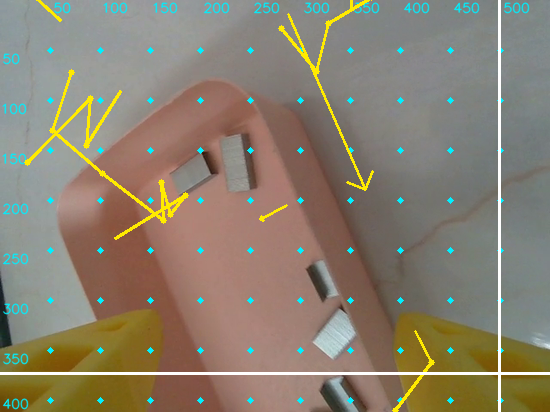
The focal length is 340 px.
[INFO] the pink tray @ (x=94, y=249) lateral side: left
